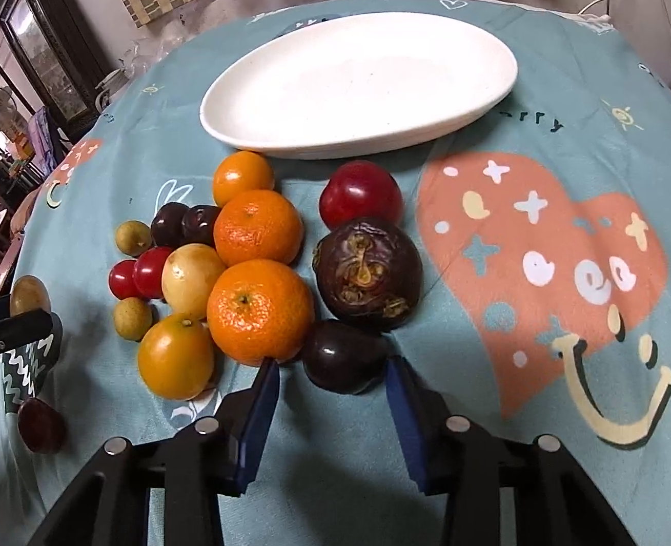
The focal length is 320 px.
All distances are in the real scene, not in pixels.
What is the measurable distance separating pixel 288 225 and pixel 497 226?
10.2 centimetres

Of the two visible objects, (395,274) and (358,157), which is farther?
(358,157)

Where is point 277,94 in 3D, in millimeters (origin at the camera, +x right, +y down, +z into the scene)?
(-52, -162, 250)

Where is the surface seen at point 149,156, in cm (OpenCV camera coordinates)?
(-19.0, -12.2, 26.7)

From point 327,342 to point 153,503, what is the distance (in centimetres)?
13.0

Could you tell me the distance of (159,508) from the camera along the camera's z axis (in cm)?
10.7

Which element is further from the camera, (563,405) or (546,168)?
(546,168)

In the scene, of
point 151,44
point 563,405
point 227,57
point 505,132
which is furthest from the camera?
point 151,44

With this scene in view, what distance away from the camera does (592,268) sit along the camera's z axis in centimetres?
11.1

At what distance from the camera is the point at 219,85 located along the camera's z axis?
24.1 centimetres

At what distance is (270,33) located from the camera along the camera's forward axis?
357 mm

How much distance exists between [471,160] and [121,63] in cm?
174.4

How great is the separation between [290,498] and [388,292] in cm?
9.4

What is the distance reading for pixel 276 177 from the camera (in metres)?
0.20

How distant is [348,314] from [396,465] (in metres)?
0.06

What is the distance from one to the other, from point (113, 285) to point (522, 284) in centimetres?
23.0

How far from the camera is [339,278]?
4.77 inches

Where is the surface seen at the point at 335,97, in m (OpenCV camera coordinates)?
(0.000, -0.139, 0.223)

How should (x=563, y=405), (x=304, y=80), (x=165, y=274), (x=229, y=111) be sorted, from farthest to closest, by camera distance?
(x=304, y=80)
(x=229, y=111)
(x=165, y=274)
(x=563, y=405)

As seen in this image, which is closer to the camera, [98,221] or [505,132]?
[505,132]

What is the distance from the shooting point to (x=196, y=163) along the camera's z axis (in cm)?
23.1

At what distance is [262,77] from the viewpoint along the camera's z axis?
26.6cm

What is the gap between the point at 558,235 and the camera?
12.6 cm
